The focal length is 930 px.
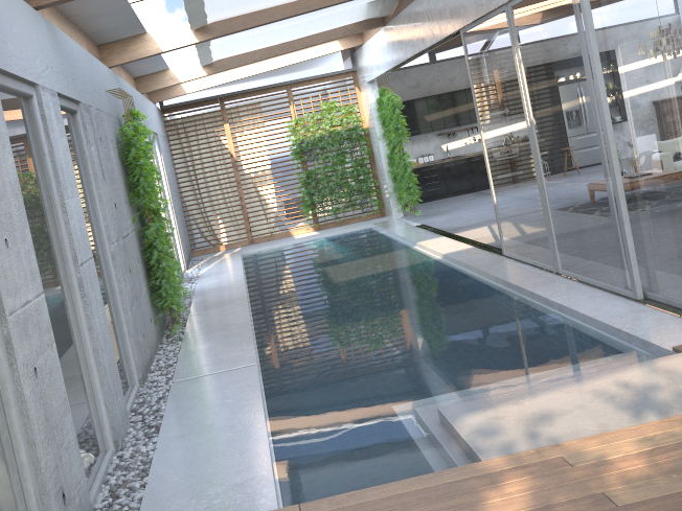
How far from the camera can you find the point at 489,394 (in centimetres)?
612

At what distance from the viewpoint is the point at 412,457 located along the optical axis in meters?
5.26

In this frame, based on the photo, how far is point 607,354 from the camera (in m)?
6.49

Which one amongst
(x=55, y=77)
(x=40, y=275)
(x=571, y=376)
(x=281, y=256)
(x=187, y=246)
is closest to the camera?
(x=40, y=275)

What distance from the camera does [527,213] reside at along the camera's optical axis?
32.6ft

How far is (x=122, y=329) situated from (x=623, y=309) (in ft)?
13.4

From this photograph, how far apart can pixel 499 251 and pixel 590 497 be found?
7600mm

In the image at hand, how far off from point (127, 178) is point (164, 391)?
112 inches

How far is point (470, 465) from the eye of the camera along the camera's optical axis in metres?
4.73

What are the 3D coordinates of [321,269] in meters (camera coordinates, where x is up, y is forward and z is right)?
(-0.20, 13.68, -0.29)

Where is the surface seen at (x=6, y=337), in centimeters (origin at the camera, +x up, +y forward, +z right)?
(-36, 408, -148)

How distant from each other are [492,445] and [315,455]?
1.16m

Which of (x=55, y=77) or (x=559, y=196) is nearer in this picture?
(x=55, y=77)

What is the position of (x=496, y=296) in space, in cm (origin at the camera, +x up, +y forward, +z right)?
(-40, 920, 152)

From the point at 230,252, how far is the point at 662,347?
42.6ft

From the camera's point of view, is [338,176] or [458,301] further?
[338,176]

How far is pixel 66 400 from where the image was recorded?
16.1 feet

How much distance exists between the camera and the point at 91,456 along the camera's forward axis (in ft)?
18.5

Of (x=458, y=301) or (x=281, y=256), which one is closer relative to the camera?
(x=458, y=301)

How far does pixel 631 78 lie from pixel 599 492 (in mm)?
3848

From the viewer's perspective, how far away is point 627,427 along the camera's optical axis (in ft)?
15.8

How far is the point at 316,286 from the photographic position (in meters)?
12.1

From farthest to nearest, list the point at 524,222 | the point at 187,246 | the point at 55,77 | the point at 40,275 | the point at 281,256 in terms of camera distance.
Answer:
the point at 187,246 → the point at 281,256 → the point at 524,222 → the point at 55,77 → the point at 40,275
